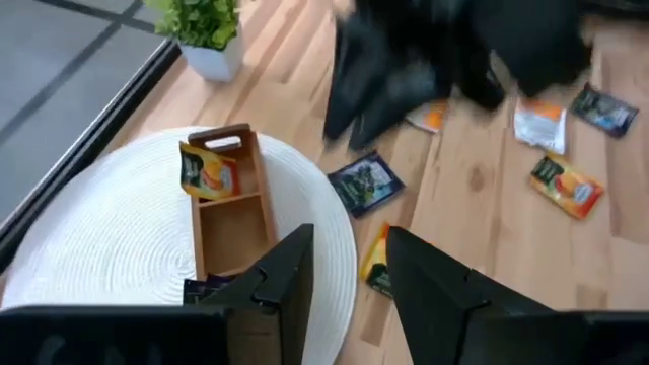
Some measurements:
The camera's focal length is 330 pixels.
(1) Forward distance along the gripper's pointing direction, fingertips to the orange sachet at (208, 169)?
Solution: 0.259 m.
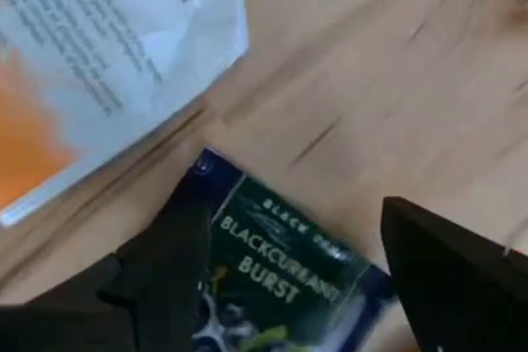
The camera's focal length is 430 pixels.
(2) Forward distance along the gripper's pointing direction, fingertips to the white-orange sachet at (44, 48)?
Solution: 0.010 m.
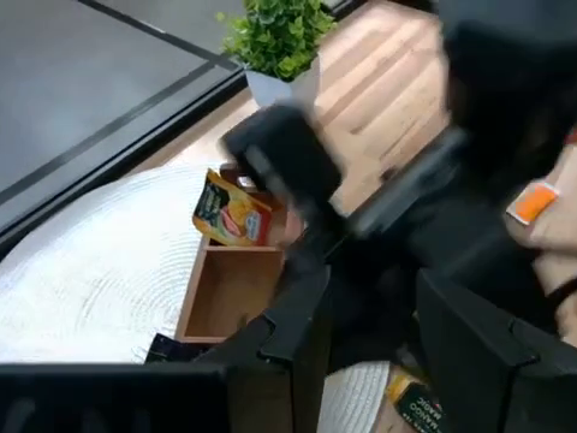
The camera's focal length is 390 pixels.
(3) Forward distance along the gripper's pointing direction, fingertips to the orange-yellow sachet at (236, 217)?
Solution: 0.238 m.
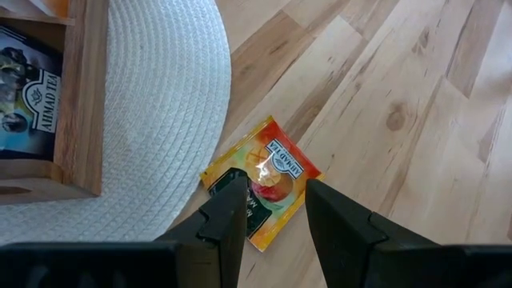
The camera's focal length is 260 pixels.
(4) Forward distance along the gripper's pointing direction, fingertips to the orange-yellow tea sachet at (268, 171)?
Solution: 0.077 m.
